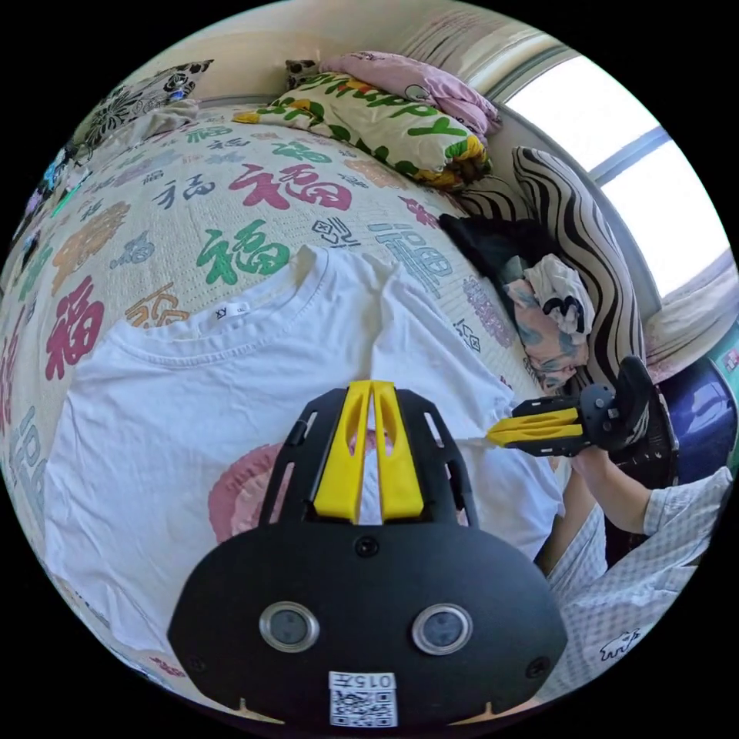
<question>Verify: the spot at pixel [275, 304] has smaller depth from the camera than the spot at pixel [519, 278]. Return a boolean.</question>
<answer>True</answer>
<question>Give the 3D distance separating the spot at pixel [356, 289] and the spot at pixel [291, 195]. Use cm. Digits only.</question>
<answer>21.3</answer>
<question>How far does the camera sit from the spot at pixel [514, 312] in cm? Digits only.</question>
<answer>41.8</answer>
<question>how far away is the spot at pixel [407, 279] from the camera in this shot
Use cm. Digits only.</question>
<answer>28.8</answer>
